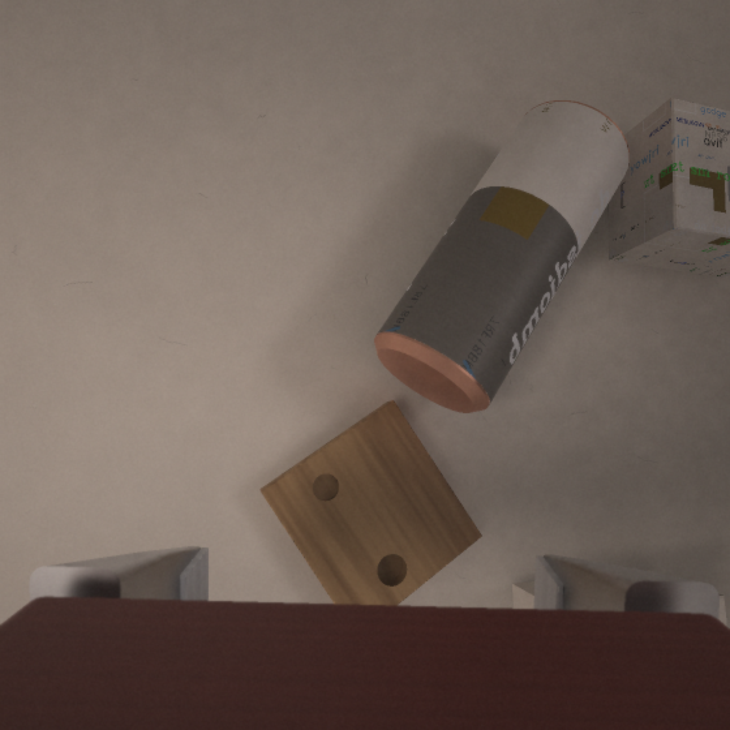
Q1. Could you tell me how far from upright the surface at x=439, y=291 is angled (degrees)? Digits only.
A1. 48

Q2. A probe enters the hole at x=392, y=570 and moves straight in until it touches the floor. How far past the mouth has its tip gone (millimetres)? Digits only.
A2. 8

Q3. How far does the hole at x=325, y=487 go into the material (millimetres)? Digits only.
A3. 3

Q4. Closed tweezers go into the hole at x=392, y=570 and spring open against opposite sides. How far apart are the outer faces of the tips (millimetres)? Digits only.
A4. 13

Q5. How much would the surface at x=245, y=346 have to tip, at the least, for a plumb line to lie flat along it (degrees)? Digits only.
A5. 90

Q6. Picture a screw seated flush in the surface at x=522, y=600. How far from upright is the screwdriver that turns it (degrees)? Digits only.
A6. 90

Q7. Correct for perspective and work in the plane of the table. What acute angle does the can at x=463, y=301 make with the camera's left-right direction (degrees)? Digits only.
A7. 56

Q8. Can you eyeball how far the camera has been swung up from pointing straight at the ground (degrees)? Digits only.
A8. 14

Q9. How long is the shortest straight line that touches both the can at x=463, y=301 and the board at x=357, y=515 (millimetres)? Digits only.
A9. 10

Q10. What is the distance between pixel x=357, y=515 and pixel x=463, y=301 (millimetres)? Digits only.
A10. 96

